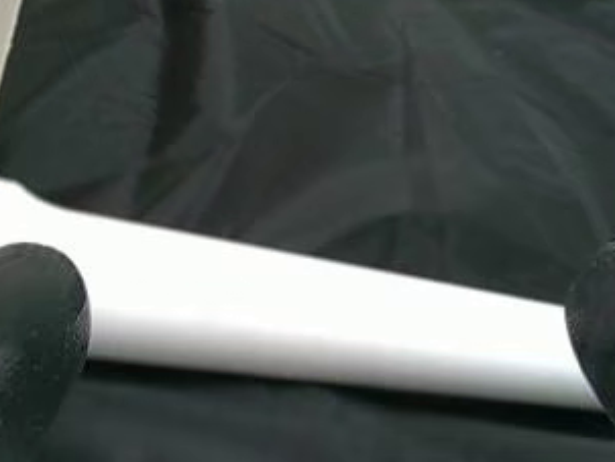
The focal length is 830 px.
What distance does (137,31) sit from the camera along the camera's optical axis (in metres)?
0.368

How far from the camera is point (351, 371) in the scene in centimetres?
20.9

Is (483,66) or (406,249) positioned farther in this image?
(483,66)

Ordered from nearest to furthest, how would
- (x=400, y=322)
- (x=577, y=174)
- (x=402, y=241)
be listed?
1. (x=400, y=322)
2. (x=402, y=241)
3. (x=577, y=174)

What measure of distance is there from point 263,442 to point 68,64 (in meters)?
0.196

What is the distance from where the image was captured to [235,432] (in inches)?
7.46

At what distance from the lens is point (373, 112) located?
1.234 feet

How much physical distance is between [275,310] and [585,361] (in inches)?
4.37

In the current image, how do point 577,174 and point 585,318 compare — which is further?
point 577,174

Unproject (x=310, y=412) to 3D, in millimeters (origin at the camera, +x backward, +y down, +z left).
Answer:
(-199, 44, -1)

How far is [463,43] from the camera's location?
0.500 m

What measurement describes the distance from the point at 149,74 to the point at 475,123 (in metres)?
0.159

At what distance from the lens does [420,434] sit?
0.206m

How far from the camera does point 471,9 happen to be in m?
0.570

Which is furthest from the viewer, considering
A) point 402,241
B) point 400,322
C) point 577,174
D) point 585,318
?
point 577,174

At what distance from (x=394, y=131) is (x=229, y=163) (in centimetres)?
9.6

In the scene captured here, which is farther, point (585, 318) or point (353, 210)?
point (353, 210)

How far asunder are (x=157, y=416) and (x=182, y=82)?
18.8 centimetres

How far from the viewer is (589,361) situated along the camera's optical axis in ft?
0.324

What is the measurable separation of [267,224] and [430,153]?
4.49 inches

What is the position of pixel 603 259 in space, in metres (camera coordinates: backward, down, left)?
(-0.098, 0.003, -0.034)

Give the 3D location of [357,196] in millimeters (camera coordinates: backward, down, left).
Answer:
(-306, -13, -18)

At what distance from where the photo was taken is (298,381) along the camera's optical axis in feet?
0.687
